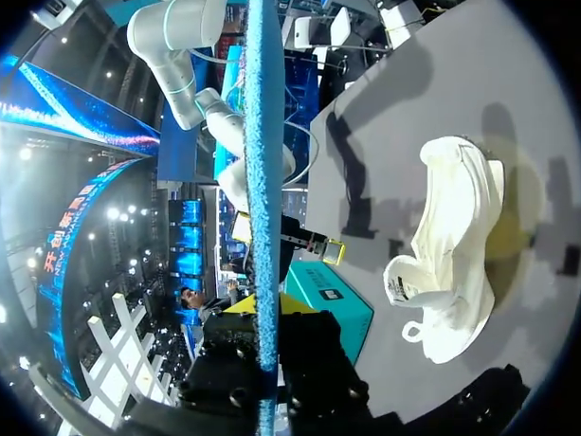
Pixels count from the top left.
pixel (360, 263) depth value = 0.5 m
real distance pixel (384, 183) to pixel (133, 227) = 6.3 m
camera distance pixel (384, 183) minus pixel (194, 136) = -1.6 m
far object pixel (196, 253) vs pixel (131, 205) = Pixel (196, 253)
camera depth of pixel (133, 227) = 4.5 m
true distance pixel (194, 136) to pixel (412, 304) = 2.4 m
